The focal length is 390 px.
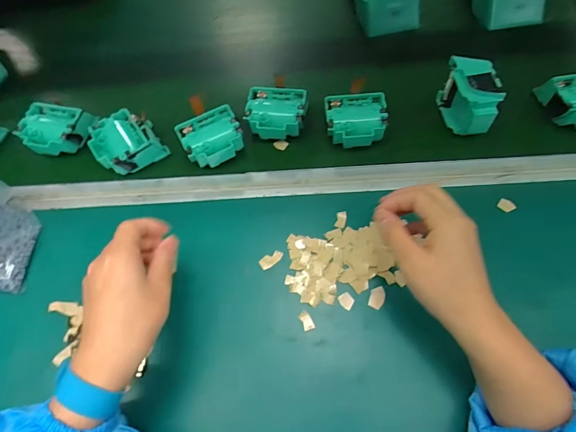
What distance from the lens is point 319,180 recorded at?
47.9 centimetres

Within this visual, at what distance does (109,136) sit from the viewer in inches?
19.79

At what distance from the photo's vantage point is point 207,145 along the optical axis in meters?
0.480

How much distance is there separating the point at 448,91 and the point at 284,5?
0.331 m

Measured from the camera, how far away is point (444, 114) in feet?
1.653

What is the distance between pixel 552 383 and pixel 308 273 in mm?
232

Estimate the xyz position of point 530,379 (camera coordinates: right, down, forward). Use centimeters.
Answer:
(18.7, 12.7, 30.0)

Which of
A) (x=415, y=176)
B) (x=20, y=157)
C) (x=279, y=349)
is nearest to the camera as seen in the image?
(x=279, y=349)

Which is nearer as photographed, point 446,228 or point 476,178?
point 446,228

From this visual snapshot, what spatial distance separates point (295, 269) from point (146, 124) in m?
0.296

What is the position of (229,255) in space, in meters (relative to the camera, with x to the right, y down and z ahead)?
(-0.069, 0.047, 0.454)

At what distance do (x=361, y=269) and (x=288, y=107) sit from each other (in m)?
0.221

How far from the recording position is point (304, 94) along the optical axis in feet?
1.619

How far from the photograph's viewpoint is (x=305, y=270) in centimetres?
42.9

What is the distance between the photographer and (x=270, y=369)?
41.4 cm

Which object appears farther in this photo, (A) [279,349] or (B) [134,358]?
(A) [279,349]

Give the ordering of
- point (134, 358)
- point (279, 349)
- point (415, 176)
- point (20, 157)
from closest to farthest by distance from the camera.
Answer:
point (134, 358) < point (279, 349) < point (415, 176) < point (20, 157)

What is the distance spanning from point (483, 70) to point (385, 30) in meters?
0.173

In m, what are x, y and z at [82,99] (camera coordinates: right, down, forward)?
(-0.352, -0.199, 0.664)

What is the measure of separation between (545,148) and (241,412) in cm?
47.1

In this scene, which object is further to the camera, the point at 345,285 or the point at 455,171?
the point at 455,171

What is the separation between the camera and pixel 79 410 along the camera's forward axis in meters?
0.281

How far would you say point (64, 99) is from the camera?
0.658m
